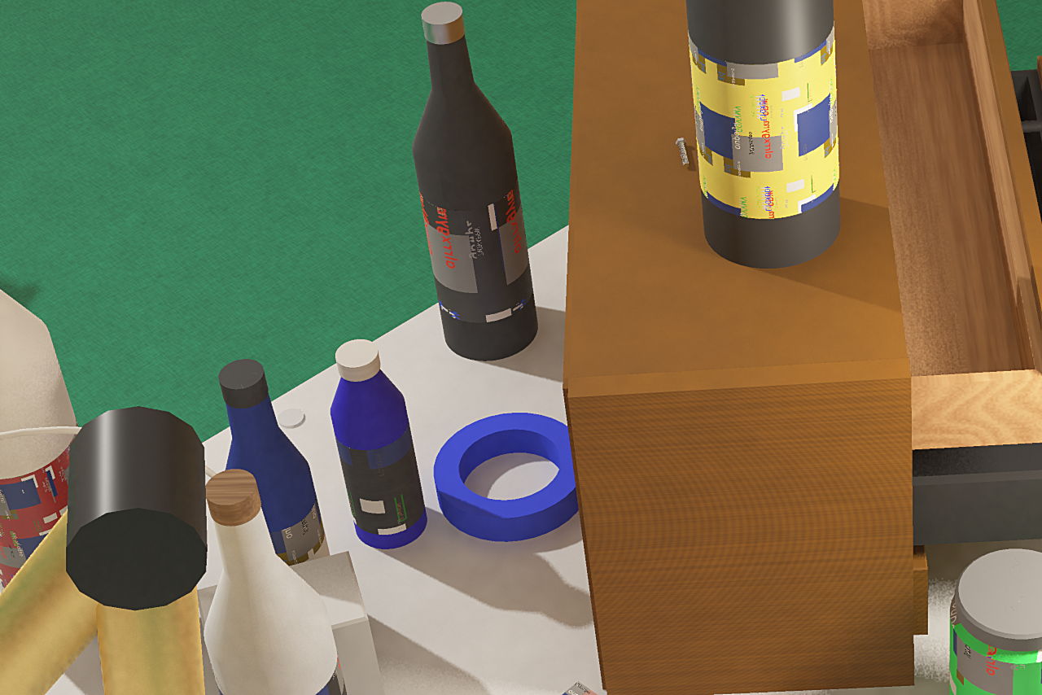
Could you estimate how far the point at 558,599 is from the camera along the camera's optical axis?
1721mm

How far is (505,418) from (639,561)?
305 mm

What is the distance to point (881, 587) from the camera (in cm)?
156.4

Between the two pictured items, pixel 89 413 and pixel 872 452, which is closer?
pixel 872 452

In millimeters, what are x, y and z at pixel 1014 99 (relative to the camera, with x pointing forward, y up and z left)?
(1685, 172, -342)

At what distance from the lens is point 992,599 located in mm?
1487

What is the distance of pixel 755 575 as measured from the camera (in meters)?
1.562

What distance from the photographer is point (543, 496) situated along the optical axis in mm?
1767

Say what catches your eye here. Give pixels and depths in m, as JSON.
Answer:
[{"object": "bottle", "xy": [263, 606], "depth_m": 1.435}]

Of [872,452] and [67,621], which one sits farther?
[872,452]

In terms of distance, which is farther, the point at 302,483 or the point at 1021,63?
the point at 1021,63

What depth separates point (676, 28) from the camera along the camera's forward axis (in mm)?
1763

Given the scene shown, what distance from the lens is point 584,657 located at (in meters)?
1.676

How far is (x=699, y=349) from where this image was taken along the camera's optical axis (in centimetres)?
149.0

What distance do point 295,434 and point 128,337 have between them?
1438 millimetres

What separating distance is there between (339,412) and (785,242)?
363mm

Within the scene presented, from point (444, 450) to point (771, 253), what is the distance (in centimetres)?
38.1

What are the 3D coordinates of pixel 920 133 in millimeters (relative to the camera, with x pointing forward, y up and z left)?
(1771, 155, -291)
